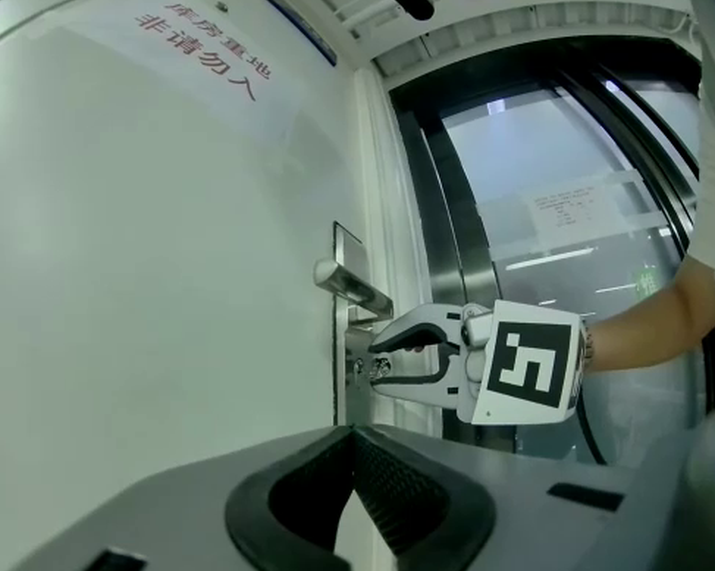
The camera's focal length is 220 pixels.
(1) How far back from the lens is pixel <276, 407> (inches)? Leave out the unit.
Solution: 6.3
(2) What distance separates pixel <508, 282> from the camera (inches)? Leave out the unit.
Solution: 24.2
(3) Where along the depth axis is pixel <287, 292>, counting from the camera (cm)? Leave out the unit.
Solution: 20.7
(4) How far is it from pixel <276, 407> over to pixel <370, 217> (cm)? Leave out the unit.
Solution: 33.4
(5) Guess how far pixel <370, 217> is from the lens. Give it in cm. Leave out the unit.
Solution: 39.3
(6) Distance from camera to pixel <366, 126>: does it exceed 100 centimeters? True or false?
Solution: false
